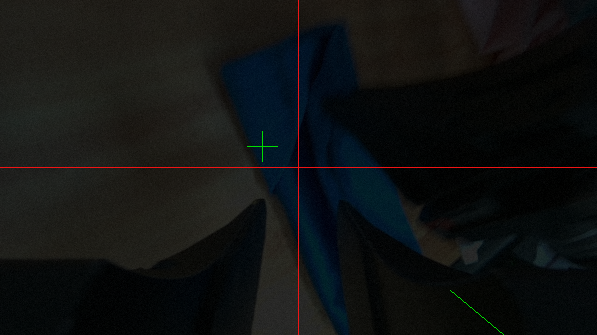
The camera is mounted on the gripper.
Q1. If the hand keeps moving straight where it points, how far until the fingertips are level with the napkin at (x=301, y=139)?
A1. 6.9 centimetres

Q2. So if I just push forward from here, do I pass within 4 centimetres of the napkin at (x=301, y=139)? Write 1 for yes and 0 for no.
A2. 1

